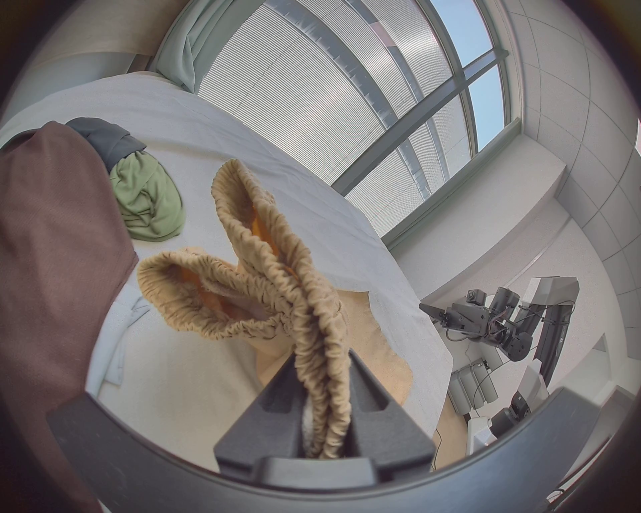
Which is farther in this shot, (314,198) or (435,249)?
(435,249)

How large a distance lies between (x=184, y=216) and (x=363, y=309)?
38.0 cm

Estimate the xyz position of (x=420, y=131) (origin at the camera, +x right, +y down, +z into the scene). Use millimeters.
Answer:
(863, -1087, 1159)

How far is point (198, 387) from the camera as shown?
11.0 cm

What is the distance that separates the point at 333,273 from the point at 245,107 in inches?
42.94

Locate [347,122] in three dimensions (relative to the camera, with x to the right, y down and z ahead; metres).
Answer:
(0.198, -0.983, 1.058)

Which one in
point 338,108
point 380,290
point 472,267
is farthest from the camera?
point 472,267

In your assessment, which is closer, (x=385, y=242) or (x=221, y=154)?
(x=221, y=154)

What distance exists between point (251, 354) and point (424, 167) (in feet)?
6.504

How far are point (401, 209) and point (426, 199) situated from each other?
357 millimetres

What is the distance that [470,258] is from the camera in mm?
1505

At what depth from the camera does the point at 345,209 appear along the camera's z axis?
1.071 metres

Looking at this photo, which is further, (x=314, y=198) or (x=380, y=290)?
(x=314, y=198)

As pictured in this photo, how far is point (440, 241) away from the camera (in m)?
1.734

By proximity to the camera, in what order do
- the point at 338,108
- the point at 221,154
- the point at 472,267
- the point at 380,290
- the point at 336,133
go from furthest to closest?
the point at 472,267 → the point at 336,133 → the point at 338,108 → the point at 380,290 → the point at 221,154

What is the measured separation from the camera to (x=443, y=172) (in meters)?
1.551

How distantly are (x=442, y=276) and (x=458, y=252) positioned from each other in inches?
12.81

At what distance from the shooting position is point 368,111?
40.34 inches

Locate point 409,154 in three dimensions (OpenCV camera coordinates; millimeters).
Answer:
(811, -930, 1319)

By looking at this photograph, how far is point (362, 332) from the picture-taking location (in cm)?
32.1

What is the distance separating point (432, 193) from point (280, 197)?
2004 mm

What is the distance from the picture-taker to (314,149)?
1157mm

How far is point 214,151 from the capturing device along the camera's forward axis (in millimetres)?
347
